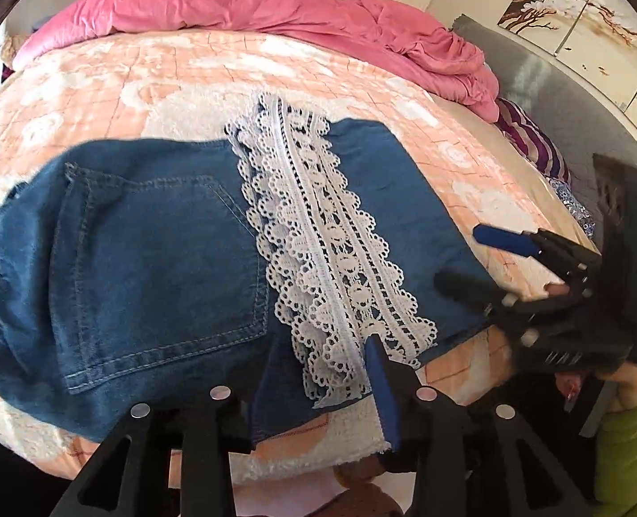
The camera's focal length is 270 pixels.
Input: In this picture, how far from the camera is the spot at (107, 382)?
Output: Around 7cm.
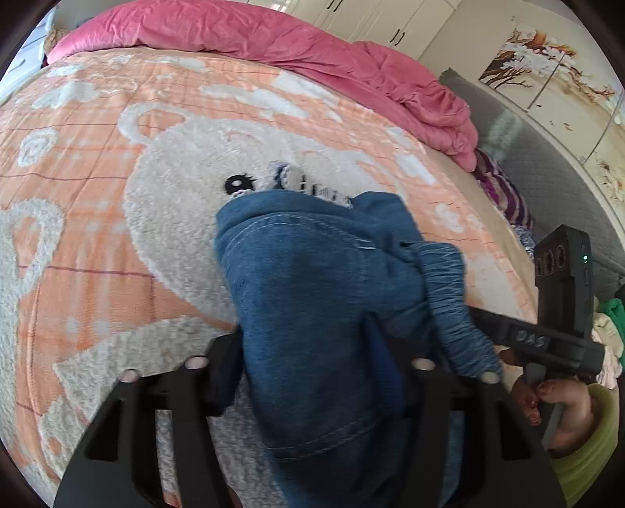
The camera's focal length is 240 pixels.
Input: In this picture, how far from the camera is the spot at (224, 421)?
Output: Around 9cm.
